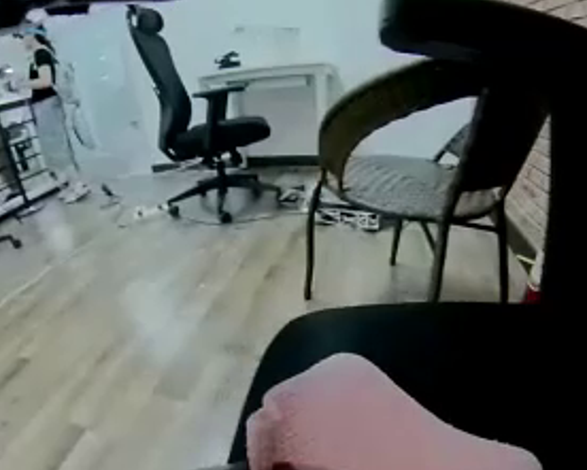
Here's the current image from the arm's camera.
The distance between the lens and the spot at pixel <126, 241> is 161.1 centimeters.
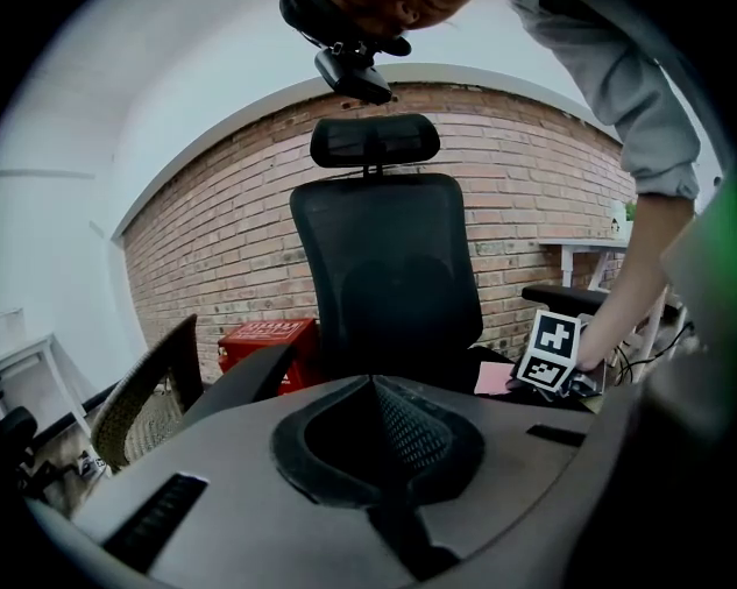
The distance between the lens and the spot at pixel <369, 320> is 47.2 centimeters.
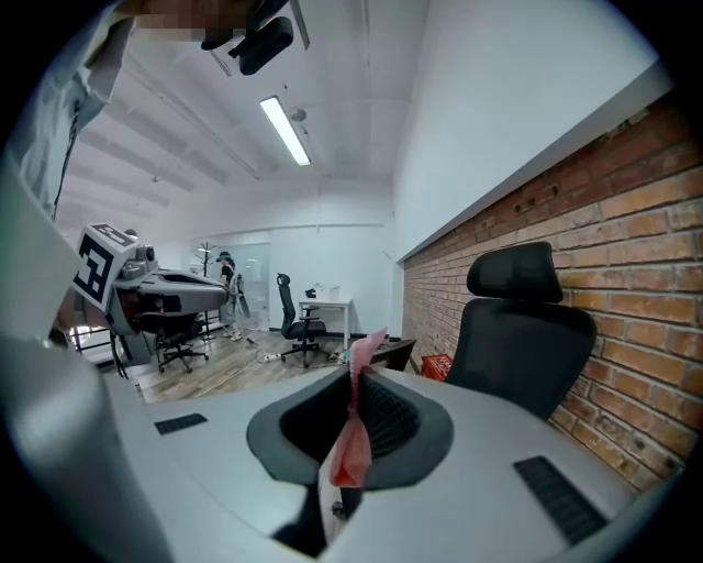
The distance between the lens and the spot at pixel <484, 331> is 56.0 centimeters.
